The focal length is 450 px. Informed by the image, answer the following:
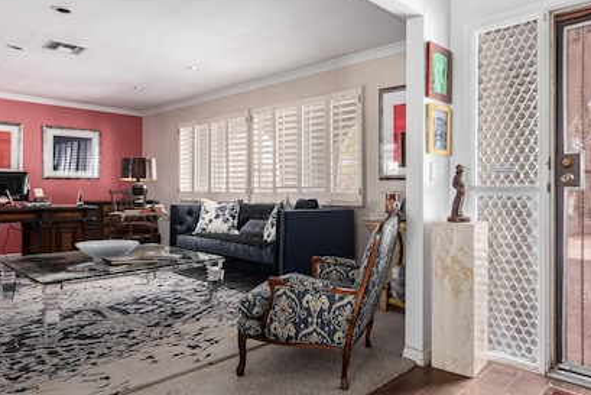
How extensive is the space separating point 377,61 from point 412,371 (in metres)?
3.33

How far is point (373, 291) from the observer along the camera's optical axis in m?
2.55

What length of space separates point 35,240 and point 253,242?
9.24ft

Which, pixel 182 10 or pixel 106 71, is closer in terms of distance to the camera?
pixel 182 10

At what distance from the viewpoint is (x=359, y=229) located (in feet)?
16.2

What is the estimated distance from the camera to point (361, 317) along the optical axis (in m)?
2.50

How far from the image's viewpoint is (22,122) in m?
7.46

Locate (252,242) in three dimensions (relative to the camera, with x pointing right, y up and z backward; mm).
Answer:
(-436, -473, -4840)

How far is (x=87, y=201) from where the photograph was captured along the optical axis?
25.9 feet

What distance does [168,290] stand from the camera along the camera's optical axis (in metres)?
4.74

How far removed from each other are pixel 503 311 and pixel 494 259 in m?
0.33

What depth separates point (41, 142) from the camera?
7.66m

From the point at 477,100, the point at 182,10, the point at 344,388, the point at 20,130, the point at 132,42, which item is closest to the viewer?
the point at 344,388

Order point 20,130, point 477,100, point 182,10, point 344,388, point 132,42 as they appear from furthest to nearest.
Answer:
point 20,130 > point 132,42 > point 182,10 > point 477,100 > point 344,388

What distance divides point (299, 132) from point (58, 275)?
10.5ft

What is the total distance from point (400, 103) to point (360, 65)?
0.76 m

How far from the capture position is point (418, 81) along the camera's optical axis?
2.74 metres

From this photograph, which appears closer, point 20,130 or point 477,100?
point 477,100

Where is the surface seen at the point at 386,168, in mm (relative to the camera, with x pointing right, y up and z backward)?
(981, 308, -4697)

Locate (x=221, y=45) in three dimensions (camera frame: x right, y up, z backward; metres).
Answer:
(-0.74, 1.57, -4.74)

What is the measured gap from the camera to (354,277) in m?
3.07

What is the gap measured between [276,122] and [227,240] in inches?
70.2

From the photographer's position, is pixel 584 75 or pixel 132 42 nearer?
pixel 584 75
